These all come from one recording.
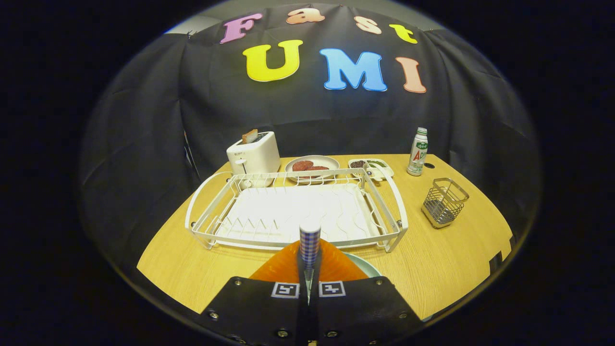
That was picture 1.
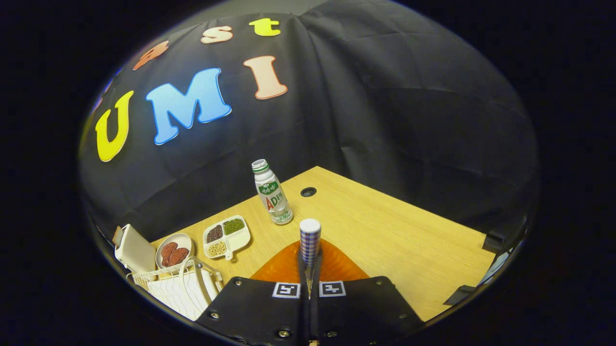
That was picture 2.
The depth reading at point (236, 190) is 26.3 in.
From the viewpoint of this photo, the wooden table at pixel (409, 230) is 11.8 in away.
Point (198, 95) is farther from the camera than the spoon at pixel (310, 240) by 13.4 in.
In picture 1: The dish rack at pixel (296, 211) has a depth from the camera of 15.6 in.
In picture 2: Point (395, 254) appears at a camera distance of 10.0 in.
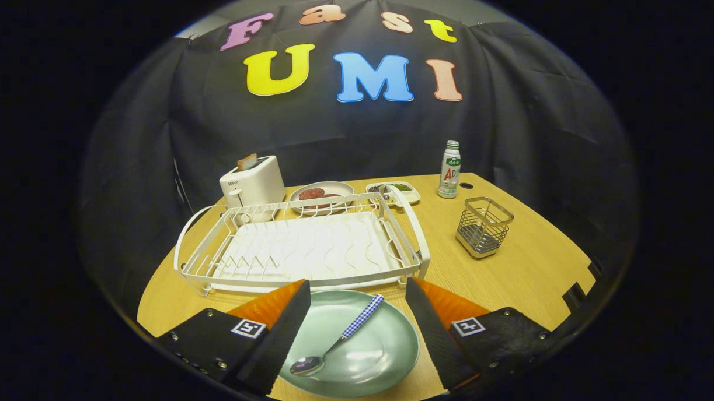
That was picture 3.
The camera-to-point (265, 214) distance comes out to 19.0 in.
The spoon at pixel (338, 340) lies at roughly 7.0 in from the camera.
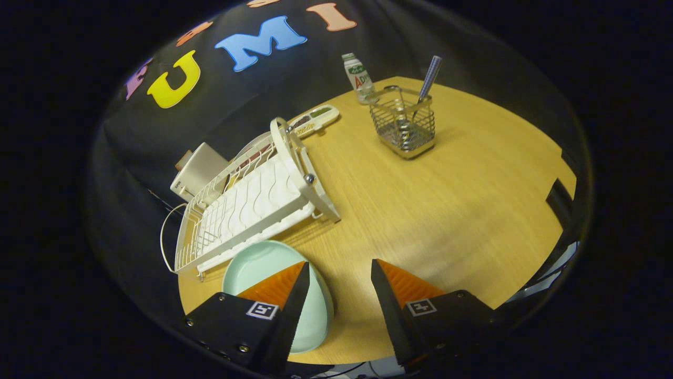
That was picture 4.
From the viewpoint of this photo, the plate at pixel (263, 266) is 8.9 in away.
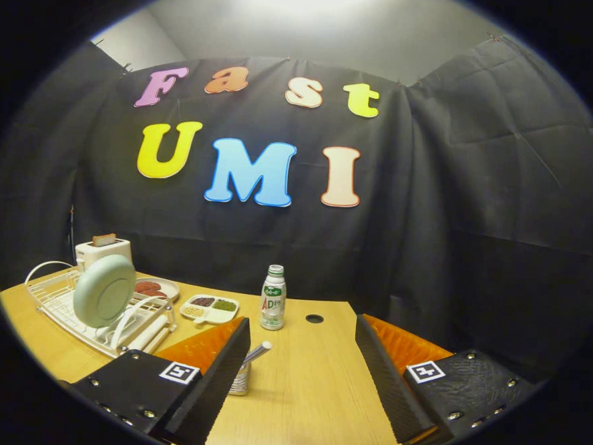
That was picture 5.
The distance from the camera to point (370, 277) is 35.6 in.
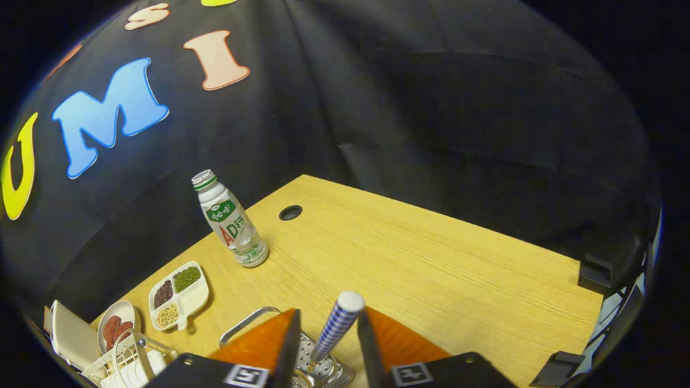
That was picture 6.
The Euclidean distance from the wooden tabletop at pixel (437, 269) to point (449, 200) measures 18.1 in.
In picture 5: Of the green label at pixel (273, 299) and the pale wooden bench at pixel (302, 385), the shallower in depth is the pale wooden bench.
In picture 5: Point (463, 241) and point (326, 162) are 25.5 in apart.
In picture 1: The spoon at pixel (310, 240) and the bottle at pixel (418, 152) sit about 22.2 in from each other.
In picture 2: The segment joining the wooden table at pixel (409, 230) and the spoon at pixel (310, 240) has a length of 12.6 in.
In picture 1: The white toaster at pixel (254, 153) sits 17.9 in from the camera.
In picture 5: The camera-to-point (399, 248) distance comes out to 34.0 in.
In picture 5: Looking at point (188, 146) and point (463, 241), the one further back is point (188, 146).
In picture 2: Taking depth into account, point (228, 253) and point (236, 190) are 16.4 in apart.
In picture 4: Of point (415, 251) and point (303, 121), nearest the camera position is point (415, 251).
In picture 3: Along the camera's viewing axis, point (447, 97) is 29.9 in out.
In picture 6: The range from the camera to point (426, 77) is 20.3 in.
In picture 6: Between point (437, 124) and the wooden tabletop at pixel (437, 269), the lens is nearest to the wooden tabletop at pixel (437, 269).
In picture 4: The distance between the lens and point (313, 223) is 10.0 in.
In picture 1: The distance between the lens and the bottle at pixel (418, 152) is 18.5 in.
